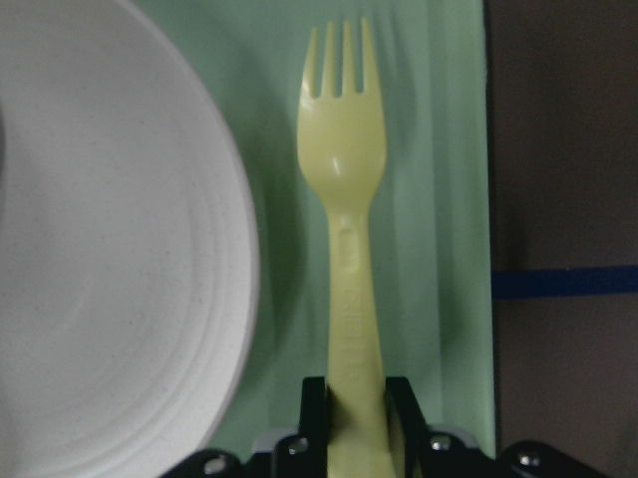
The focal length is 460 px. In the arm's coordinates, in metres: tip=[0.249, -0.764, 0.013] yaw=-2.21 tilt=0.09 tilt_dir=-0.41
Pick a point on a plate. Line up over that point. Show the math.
Plate: at (130, 264)
Where the gripper would land: (355, 406)
Error right in the picture ≈ -0.078 m
Error up in the picture ≈ 0.052 m
Picture right, in the arm's axes = (cos(yaw), sin(yaw)) = (cos(-2.21), sin(-2.21)) = (-0.597, -0.803)
Picture up, in the arm's axes = (-sin(yaw), cos(yaw)) = (0.803, -0.597)
Move = error right × picture right + error up × picture up = -0.078 × (-0.597, -0.803) + 0.052 × (0.803, -0.597) = (0.088, 0.032) m
Goal = tip + move = (0.249, -0.764) + (0.088, 0.032) = (0.337, -0.732) m
Distance to move = √(0.088² + 0.032²) = 0.094 m
Lined up to begin with (within 0.02 m)? 0.094 ≥ 0.02, so no
